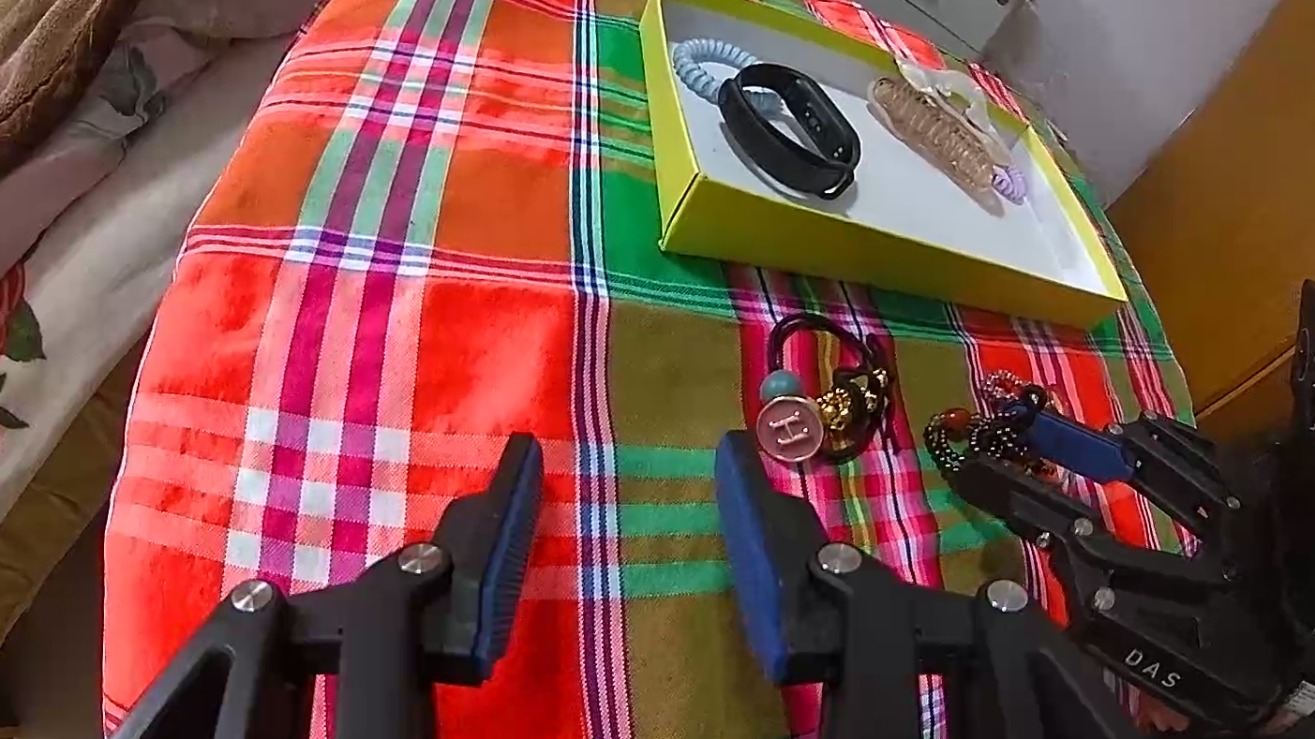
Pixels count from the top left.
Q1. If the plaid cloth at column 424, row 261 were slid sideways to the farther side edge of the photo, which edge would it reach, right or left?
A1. right

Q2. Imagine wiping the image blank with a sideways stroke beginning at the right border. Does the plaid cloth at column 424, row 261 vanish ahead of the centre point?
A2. no

